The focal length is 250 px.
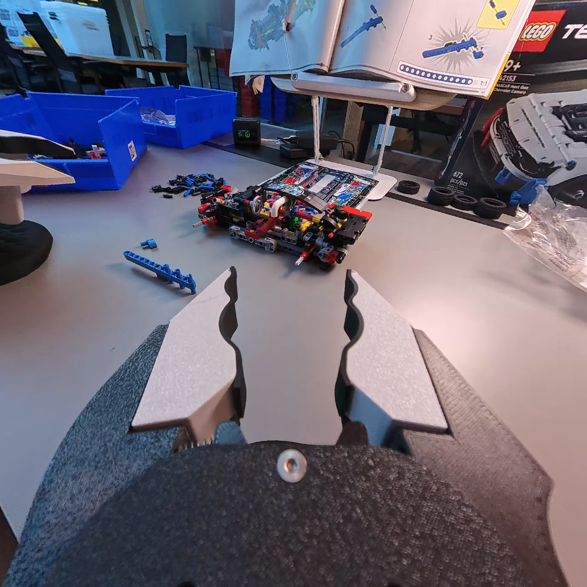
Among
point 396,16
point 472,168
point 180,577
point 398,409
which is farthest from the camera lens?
point 472,168

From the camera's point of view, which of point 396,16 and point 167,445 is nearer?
point 167,445

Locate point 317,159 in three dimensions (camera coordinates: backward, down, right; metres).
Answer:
(-0.570, -0.310, 0.055)

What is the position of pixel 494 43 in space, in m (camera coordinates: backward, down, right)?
(-0.330, -0.335, 0.269)

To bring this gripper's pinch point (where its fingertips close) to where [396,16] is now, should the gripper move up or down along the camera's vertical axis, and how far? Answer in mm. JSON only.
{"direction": "up", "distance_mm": 376}

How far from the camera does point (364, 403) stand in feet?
0.222

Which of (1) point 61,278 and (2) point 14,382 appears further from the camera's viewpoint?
(1) point 61,278

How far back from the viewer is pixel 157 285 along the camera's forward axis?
0.267m

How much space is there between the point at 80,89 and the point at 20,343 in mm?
3660

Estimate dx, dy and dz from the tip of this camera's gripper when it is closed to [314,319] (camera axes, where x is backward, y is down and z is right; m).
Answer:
(-0.092, 0.041, 0.021)

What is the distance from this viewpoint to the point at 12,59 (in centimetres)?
294.9

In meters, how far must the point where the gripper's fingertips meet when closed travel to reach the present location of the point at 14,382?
0.224

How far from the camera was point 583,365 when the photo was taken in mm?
222

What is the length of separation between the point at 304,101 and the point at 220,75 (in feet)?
5.308

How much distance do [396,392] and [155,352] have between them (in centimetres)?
7.5

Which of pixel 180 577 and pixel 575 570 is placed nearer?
pixel 180 577

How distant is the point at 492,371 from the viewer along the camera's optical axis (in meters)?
0.213

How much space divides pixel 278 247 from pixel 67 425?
256 mm

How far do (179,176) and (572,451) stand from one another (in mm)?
631

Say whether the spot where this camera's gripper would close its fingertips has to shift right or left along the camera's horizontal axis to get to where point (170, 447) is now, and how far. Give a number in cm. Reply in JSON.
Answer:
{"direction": "left", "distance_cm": 2.8}

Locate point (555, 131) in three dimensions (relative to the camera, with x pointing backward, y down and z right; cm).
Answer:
(-37.0, -24.4, 39.4)

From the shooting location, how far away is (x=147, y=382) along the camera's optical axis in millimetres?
70

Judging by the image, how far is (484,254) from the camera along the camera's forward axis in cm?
34.9

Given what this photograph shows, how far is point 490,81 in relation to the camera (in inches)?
13.33

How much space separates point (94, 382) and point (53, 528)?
0.591 feet

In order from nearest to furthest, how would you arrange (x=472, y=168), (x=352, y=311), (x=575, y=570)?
(x=352, y=311) < (x=575, y=570) < (x=472, y=168)

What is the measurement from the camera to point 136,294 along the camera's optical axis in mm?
256
